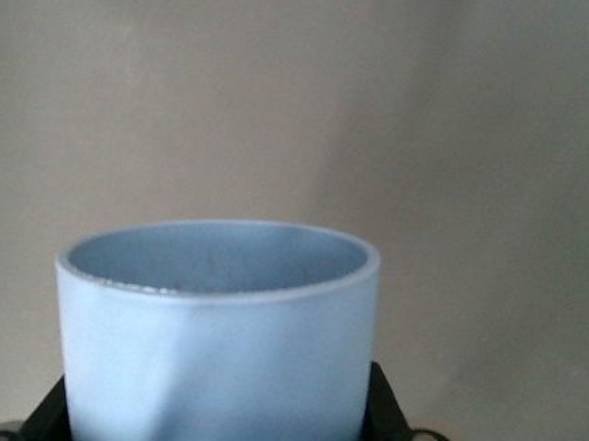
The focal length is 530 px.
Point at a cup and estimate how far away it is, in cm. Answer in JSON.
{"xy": [216, 337], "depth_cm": 9.8}
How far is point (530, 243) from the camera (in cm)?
56.2
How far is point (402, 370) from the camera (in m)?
0.692
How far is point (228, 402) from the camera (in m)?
0.101
